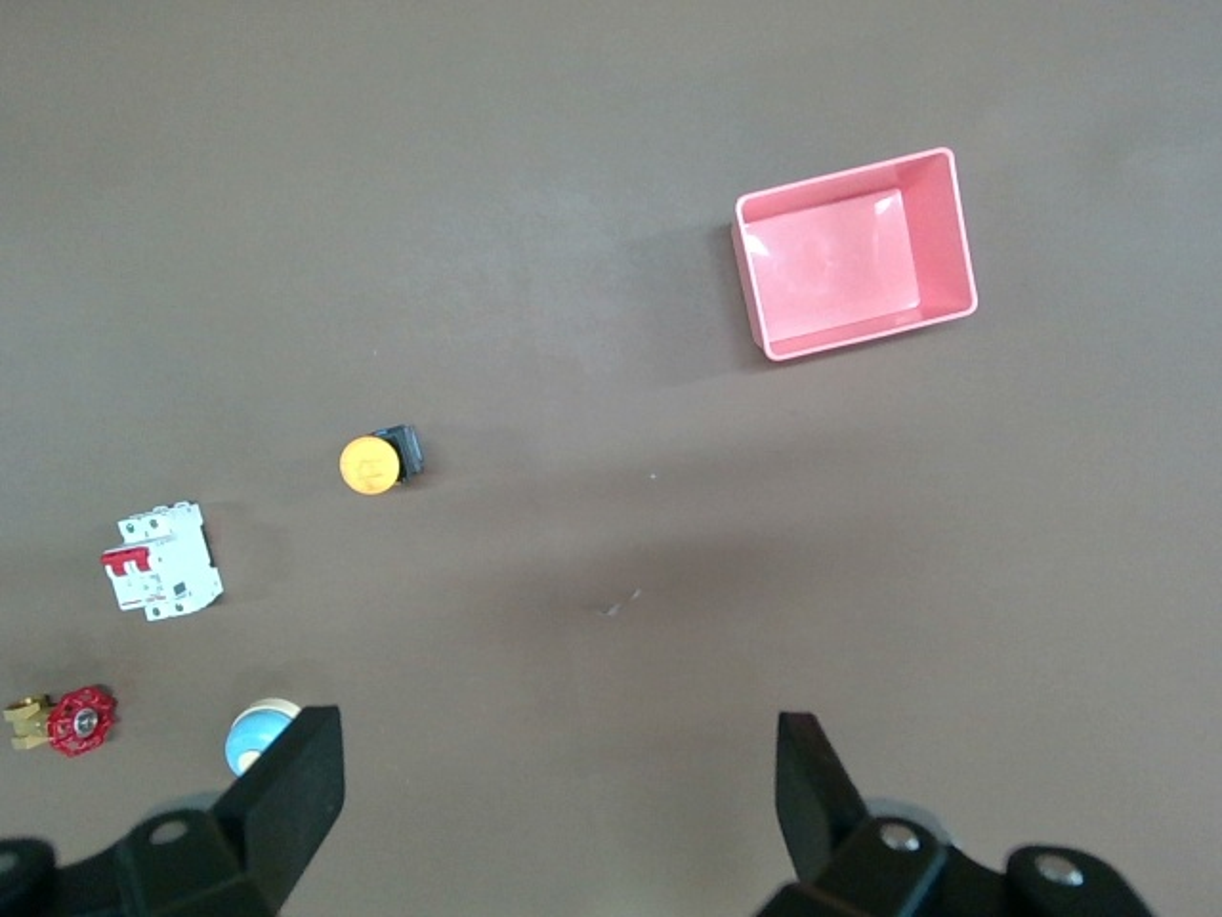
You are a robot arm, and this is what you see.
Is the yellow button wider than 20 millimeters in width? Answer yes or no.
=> Yes
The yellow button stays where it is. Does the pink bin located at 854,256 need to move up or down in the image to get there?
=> Down
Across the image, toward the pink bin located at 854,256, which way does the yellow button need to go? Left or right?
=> Right
